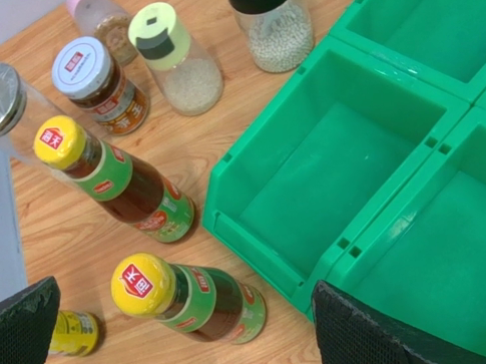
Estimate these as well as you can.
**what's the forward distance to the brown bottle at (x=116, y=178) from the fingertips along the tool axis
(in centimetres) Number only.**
14.3

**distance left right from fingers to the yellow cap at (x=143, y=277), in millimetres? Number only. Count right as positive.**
-21

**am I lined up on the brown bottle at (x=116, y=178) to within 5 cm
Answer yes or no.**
No.

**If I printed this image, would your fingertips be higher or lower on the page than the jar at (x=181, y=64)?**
Lower.

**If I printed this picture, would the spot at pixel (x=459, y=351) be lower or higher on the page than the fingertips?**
Lower.

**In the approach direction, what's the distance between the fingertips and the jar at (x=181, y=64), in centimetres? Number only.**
29.3

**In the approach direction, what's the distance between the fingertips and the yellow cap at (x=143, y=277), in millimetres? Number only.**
41

